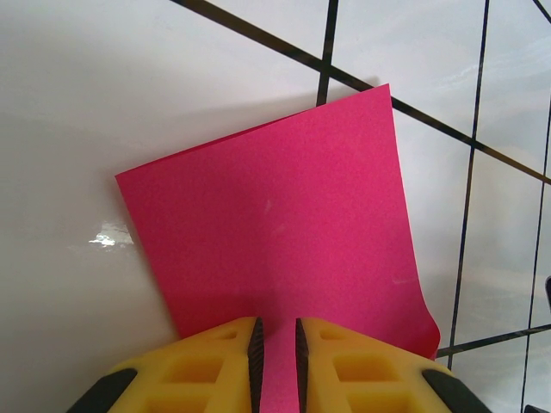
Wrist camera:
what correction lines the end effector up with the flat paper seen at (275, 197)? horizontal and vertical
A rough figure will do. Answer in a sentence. Relative to where the gripper currently aims, the flat paper seen at (275, 197) lies 0.00 m left and 0.03 m up.
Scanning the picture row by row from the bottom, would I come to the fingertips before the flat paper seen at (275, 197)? Yes.
